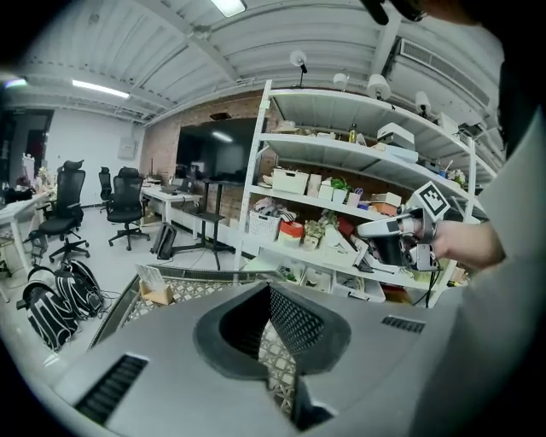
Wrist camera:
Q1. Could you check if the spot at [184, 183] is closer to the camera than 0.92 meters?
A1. no

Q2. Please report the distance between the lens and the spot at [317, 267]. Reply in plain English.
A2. The depth is 1.28 meters.

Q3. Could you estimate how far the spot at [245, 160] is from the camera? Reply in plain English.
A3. I'd say 1.20 meters.

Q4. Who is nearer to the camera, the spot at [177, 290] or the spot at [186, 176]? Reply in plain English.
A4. The spot at [177, 290].

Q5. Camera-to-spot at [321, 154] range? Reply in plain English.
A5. Estimated at 1.03 meters.

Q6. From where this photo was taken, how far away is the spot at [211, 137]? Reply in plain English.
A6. The camera is 1.24 meters from the spot at [211, 137].

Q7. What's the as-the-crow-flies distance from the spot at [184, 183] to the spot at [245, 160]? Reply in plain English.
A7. Somewhere around 1.51 meters.

